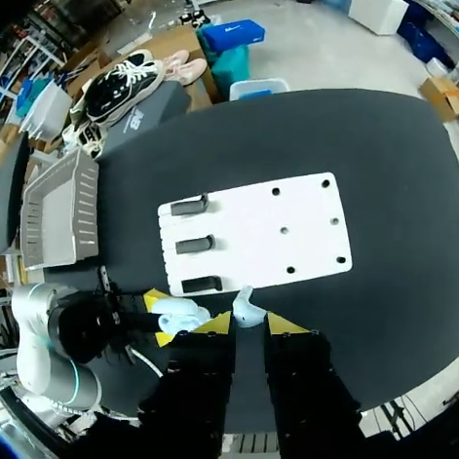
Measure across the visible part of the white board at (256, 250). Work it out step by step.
Real size ≈ 15.6 cm
Edge pixels: (245, 186), (263, 286)
Size in the image = √((263 - 245)² + (286 - 186)²) = 102 px
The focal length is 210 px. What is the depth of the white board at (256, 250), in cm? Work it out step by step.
Distance from the camera = focal length · real size / size in the image = 210 · 15.6 / 102 = 32.1 cm
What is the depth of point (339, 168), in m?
0.31
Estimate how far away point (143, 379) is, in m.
0.33
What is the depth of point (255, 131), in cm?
32.6
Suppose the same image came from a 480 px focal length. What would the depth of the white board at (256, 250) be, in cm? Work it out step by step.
Distance from the camera = focal length · real size / size in the image = 480 · 15.6 / 102 = 73.4 cm
